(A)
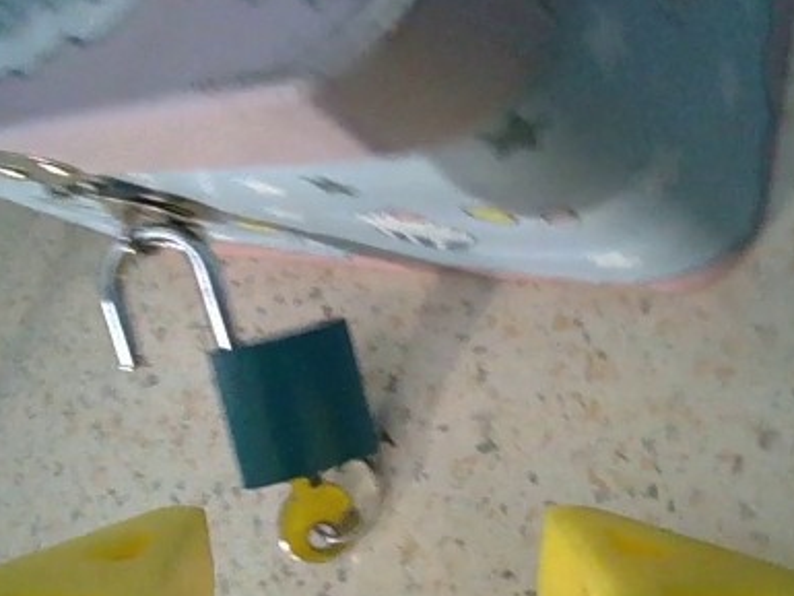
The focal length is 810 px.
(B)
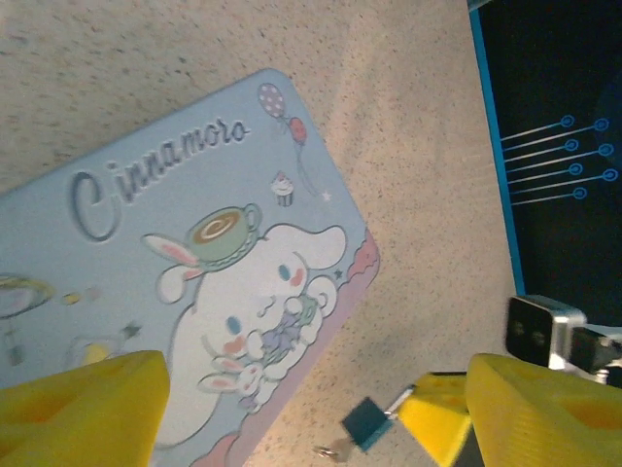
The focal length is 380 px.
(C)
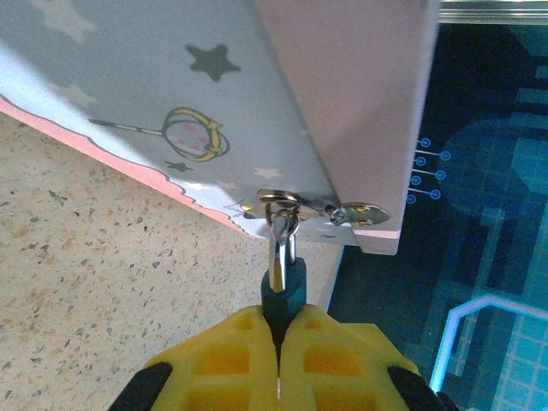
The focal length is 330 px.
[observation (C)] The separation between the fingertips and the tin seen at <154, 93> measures 7 centimeters.
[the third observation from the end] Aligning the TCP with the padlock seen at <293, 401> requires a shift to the left.
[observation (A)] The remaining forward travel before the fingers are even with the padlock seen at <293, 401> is 4 centimeters.
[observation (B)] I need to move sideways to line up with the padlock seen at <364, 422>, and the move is 3 centimeters right.
